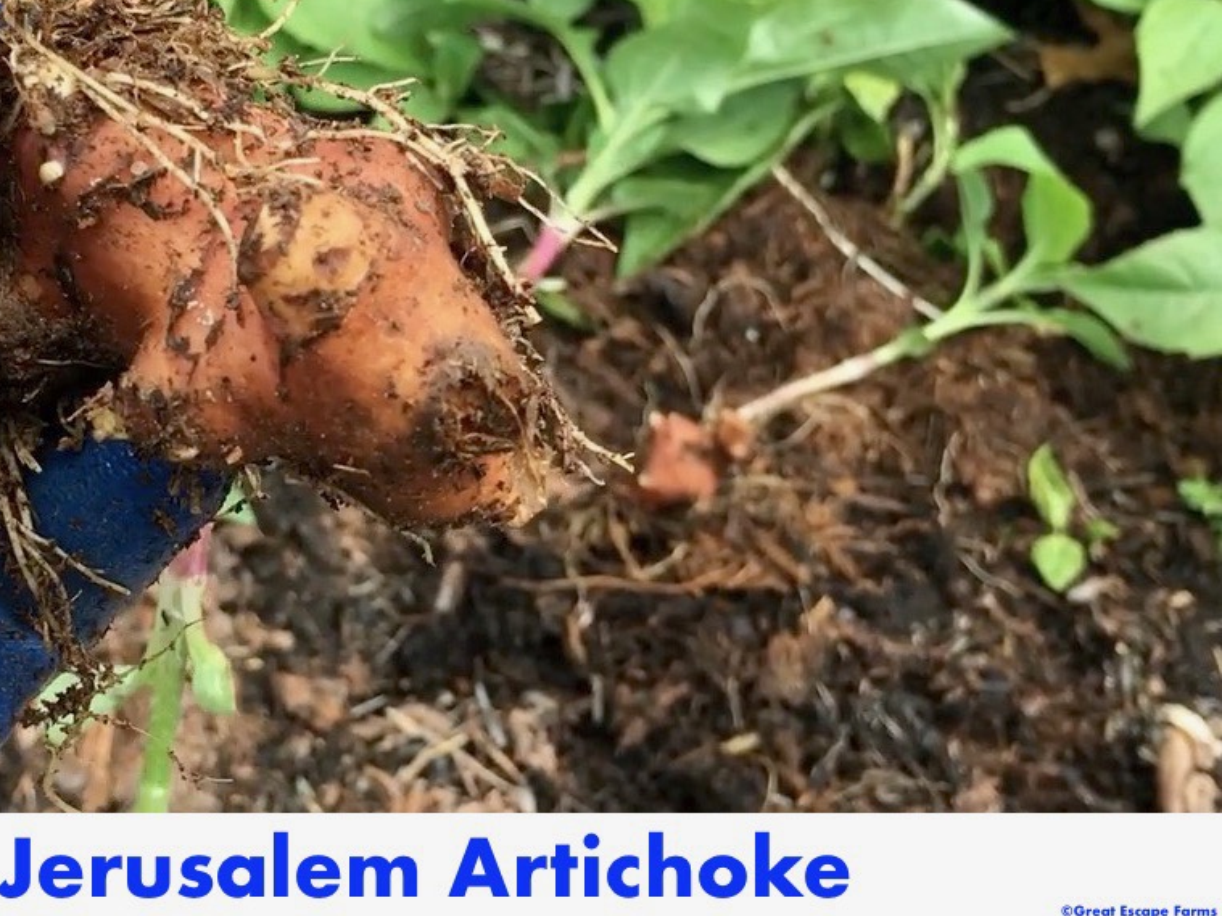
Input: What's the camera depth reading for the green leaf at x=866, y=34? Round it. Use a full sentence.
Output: From the viewpoint of this photo, the green leaf at x=866, y=34 is 60 cm away.
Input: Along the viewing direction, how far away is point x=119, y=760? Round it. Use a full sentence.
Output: Seen from the camera, point x=119, y=760 lies at a depth of 56 cm.
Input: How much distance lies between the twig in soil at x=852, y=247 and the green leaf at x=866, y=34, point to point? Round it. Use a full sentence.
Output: The straight-line distance between the twig in soil at x=852, y=247 and the green leaf at x=866, y=34 is 7 cm.
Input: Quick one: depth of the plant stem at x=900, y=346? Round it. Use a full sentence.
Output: From the lens, the plant stem at x=900, y=346 is about 62 cm away.
